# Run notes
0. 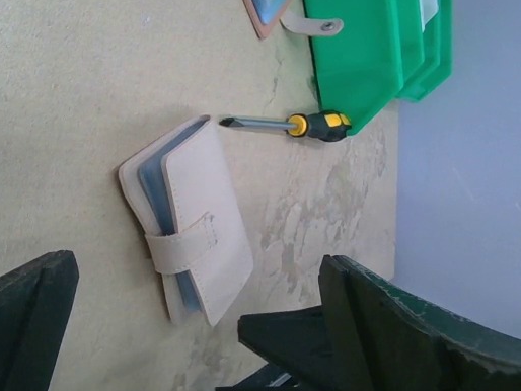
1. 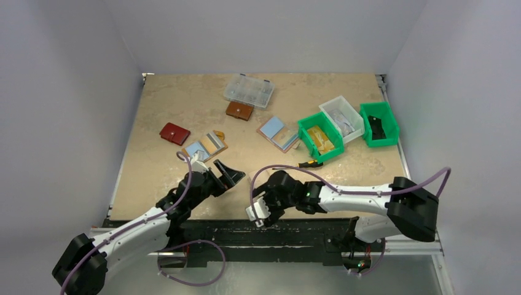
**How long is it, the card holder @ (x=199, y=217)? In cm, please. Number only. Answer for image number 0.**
11.2

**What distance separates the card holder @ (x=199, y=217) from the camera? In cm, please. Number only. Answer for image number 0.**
23.4

